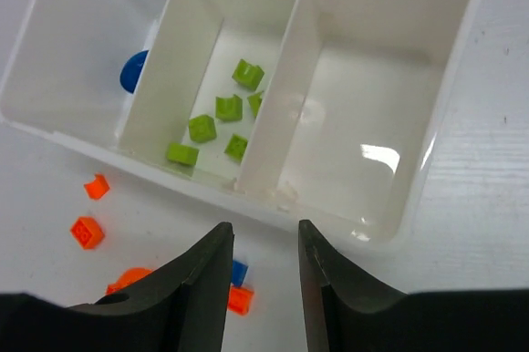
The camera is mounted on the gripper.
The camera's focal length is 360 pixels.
In image pixels, stepping by dx = x of the small orange lego seen at (87,230) minus x of the green brick seen at (202,127) moves you which way, right or left?
=> left
Laying a cloth over one half of the frame, right or left, which half leaves the small orange lego seen at (87,230) uncovered?
=> right
To drag a selection box from the center of the small orange lego seen at (87,230) to the center of the green brick seen at (202,127) in top-origin pixel coordinates, would the y displacement be negative or positive?
=> negative
